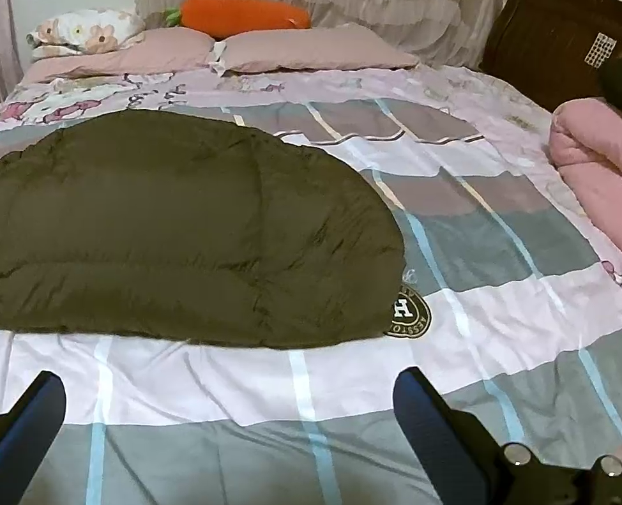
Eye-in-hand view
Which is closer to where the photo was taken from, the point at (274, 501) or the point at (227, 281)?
the point at (274, 501)
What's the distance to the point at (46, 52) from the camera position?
0.999 m
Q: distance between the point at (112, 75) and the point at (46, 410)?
1.279 m
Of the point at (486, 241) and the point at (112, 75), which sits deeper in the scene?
the point at (112, 75)
